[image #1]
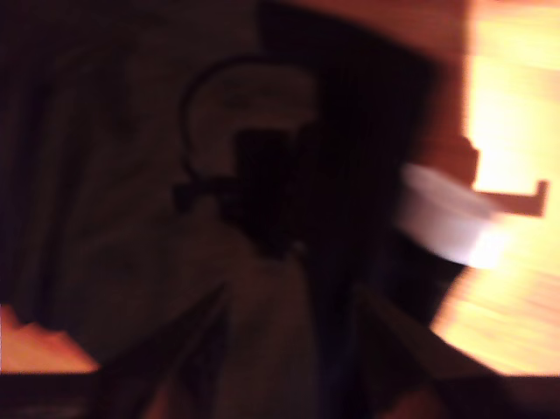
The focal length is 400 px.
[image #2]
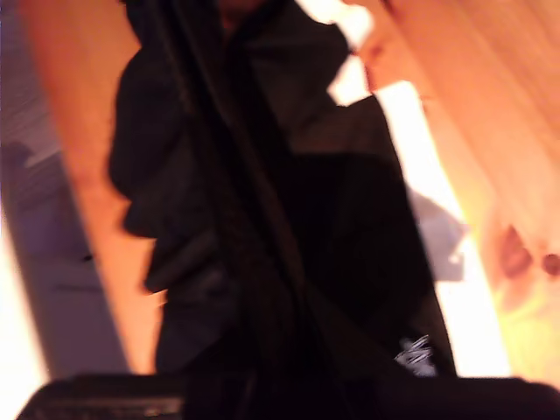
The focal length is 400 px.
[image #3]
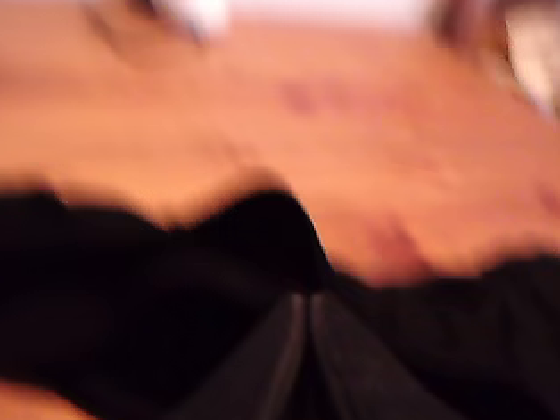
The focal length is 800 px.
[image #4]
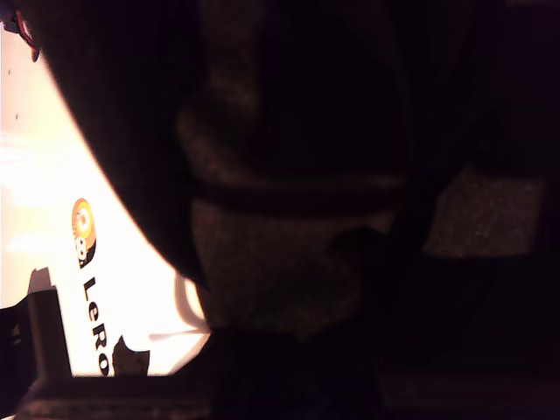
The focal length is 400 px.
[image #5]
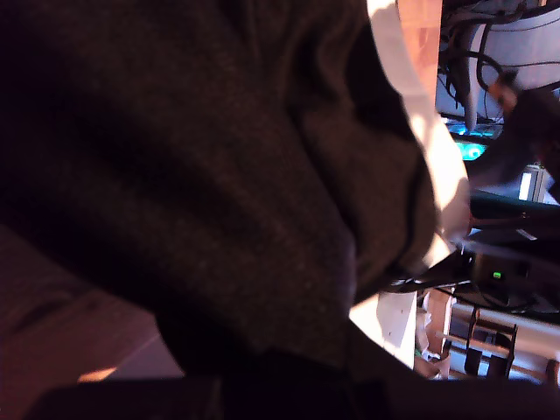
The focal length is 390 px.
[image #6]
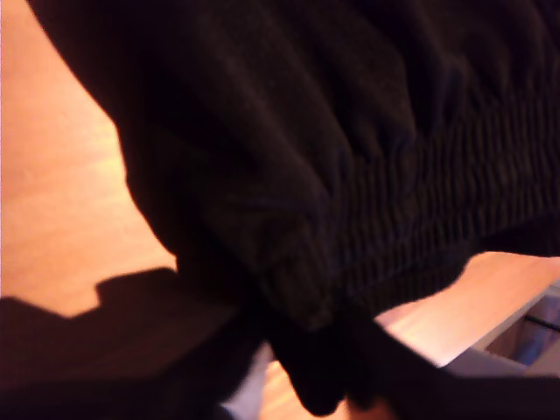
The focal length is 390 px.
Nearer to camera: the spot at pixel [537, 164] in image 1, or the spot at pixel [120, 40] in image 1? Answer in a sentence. Of the spot at pixel [537, 164] in image 1 and the spot at pixel [120, 40] in image 1, nearest the camera position is the spot at pixel [537, 164] in image 1.
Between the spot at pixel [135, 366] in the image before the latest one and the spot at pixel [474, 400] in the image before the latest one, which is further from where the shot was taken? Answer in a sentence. Comparing the spot at pixel [474, 400] in the image before the latest one with the spot at pixel [135, 366] in the image before the latest one, the object at greater depth is the spot at pixel [135, 366] in the image before the latest one.
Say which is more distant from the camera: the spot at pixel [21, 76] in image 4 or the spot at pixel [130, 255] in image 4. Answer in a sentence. Between the spot at pixel [21, 76] in image 4 and the spot at pixel [130, 255] in image 4, the object deeper in the scene is the spot at pixel [21, 76] in image 4.
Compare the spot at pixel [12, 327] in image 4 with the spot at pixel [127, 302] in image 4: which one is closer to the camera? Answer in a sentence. Out of the spot at pixel [12, 327] in image 4 and the spot at pixel [127, 302] in image 4, closest to the camera is the spot at pixel [127, 302] in image 4.
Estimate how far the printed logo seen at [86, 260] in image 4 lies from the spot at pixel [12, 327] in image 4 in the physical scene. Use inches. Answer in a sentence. From the spot at pixel [12, 327] in image 4 to the printed logo seen at [86, 260] in image 4 it is 4 in.
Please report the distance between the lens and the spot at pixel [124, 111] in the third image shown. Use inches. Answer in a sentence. Relative to the camera, the spot at pixel [124, 111] in the third image shown sits at a depth of 25 in.
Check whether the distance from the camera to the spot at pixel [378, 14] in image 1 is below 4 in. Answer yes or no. No
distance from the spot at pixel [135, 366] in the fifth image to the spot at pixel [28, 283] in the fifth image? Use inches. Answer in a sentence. Between the spot at pixel [135, 366] in the fifth image and the spot at pixel [28, 283] in the fifth image, the distance is 3 in.
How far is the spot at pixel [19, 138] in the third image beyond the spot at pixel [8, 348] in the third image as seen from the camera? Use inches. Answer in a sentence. Taking the spot at pixel [8, 348] in the third image as the reference, the spot at pixel [19, 138] in the third image is farther away by 7 in.
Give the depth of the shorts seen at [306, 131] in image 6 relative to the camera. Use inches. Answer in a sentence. Judging by eye, the shorts seen at [306, 131] in image 6 is 5 in from the camera.
